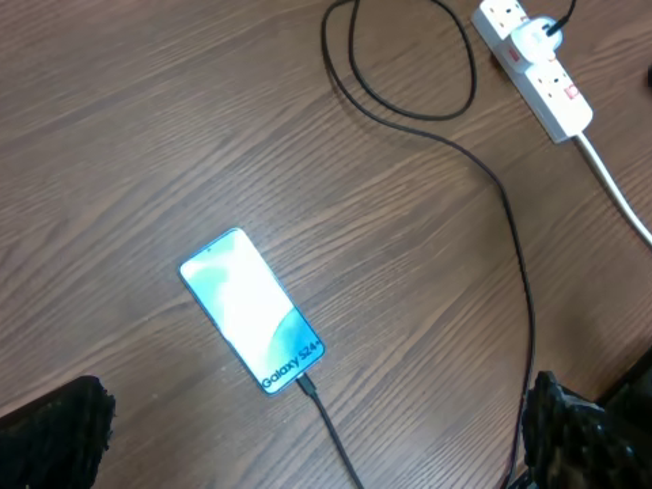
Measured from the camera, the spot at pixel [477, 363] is 50.2 centimeters away.
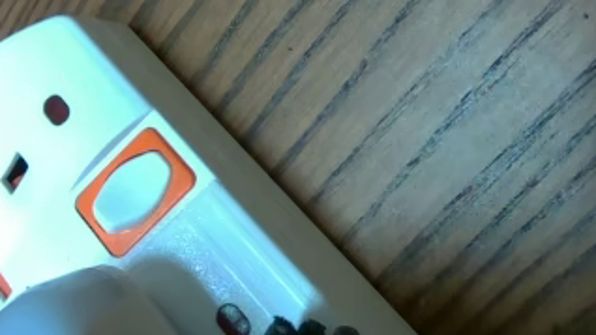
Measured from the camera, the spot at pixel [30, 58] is 12.3 centimeters away.
